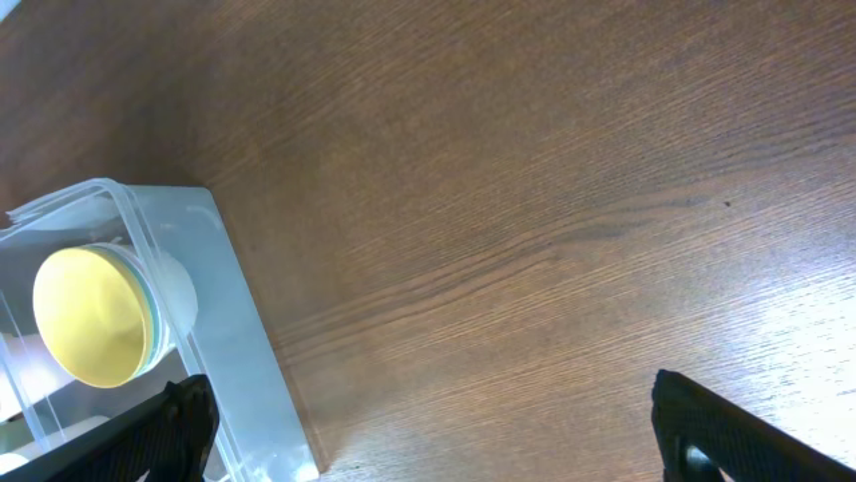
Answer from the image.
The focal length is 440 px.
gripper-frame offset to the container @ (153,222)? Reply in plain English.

The fingertips will meet the container @ (153,222) after a gripper-frame move of 19.5cm left, 4.6cm down and 21.2cm forward.

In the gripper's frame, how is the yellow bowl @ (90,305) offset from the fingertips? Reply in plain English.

It's 27.9cm left, 12.7cm down and 22.7cm forward in the gripper's frame.

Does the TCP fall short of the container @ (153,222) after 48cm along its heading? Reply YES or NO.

NO

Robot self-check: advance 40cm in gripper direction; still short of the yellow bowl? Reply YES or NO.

NO

